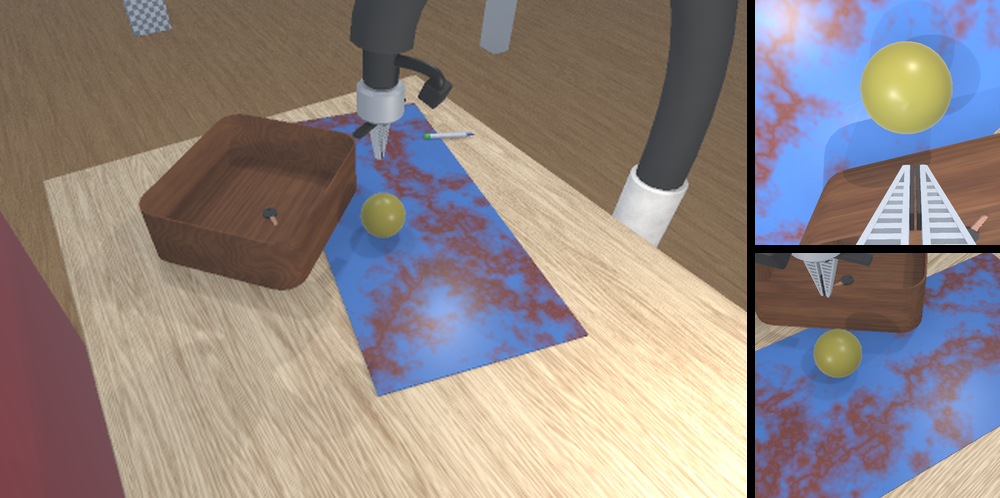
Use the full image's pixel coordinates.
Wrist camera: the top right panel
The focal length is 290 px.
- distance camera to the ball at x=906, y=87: 0.179 meters.
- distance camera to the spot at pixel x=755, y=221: 0.317 meters.
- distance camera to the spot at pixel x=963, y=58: 0.232 meters.
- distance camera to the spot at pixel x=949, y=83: 0.194 meters.
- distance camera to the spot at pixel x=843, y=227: 0.207 meters.
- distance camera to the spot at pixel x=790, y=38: 0.240 meters.
